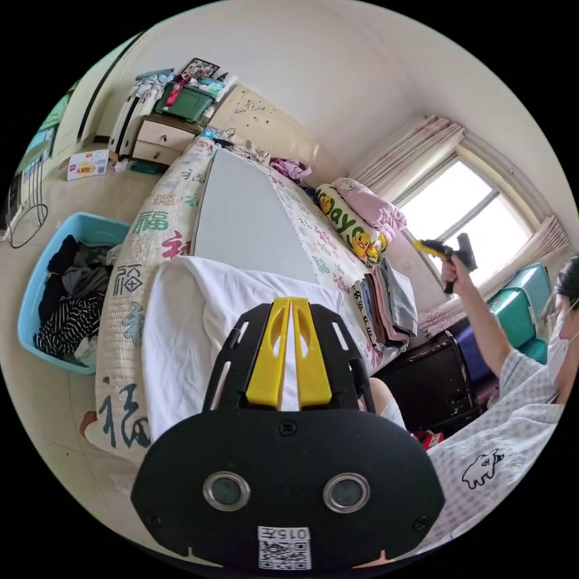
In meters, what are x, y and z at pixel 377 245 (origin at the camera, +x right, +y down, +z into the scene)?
(0.844, -0.488, 1.496)

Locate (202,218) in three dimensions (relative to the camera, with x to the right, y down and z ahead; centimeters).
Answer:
(-27.0, -23.1, 44.2)

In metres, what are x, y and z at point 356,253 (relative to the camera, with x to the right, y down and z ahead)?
(0.646, -0.411, 1.586)

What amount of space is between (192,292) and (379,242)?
1690mm

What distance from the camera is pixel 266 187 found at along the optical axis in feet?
3.307

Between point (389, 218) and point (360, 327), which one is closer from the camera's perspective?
point (360, 327)

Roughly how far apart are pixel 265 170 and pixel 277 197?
0.665 metres

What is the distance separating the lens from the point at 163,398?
174 mm

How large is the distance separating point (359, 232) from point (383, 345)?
1.084 meters

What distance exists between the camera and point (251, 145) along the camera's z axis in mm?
1263

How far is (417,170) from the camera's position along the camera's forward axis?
56.14 inches

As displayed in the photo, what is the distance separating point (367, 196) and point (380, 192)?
751 mm

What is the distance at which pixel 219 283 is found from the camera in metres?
0.340

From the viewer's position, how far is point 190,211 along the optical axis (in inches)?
17.99

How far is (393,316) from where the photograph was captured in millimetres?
767

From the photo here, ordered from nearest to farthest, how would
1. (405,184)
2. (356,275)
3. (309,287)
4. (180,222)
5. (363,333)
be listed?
(180,222)
(309,287)
(363,333)
(356,275)
(405,184)

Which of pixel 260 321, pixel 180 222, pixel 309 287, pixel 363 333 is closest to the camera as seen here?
pixel 260 321

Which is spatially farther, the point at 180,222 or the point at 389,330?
the point at 389,330

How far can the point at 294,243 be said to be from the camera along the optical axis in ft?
2.419

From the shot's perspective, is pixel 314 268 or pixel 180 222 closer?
pixel 180 222

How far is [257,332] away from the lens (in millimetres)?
91

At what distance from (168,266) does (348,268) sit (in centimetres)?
104.4

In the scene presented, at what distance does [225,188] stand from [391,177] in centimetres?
218.2
